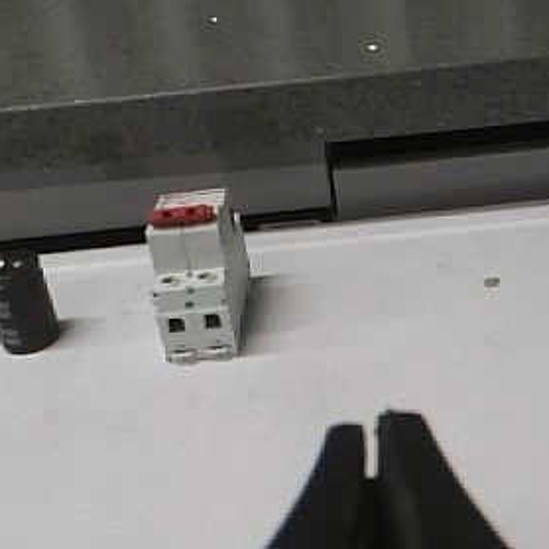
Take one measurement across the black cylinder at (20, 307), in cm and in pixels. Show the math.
Actual span ≈ 5.2 cm
Edge pixels: (3, 254), (35, 351)
Span in the image = √((35 − 3)² + (351 − 254)²) = 102 px
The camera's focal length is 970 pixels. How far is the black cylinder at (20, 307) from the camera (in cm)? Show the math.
Depth = focal length × actual span / span in the image = 970 × 5.2 / 102 = 49.5 cm
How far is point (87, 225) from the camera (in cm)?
59.6
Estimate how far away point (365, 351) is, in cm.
46.9
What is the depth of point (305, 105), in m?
0.546
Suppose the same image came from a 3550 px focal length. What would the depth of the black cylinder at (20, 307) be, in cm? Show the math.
Depth = focal length × actual span / span in the image = 3550 × 5.2 / 102 = 181.0 cm
